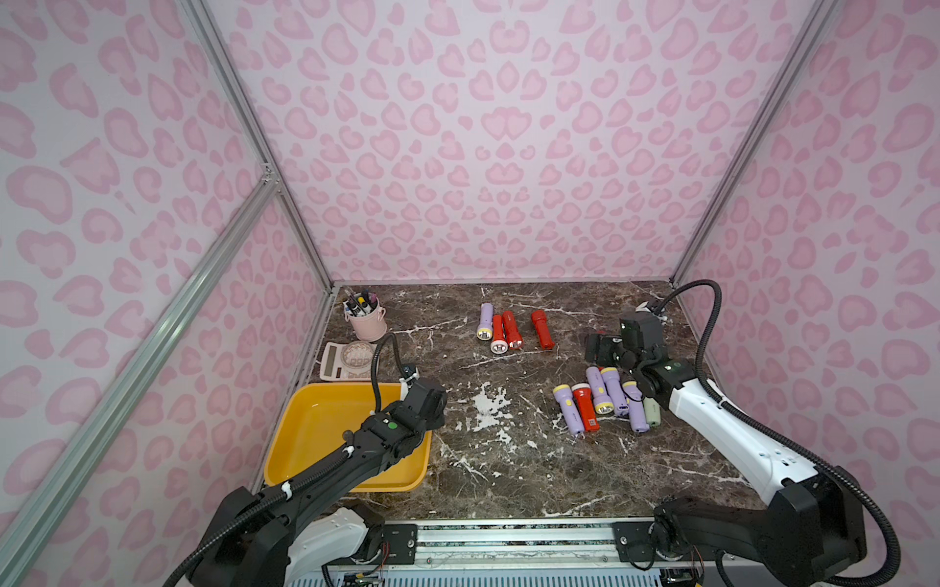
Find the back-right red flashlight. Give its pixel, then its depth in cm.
(538, 317), 109.9 cm
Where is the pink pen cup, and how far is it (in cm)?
(370, 327), 105.6 cm
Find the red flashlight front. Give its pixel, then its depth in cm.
(584, 400), 92.9 cm
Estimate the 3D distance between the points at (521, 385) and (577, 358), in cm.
18.5
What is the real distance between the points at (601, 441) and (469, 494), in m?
0.34
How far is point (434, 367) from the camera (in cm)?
102.6
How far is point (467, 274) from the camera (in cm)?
124.9
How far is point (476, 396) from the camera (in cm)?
96.5
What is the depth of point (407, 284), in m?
1.23
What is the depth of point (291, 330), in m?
1.07
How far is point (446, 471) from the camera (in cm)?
84.9
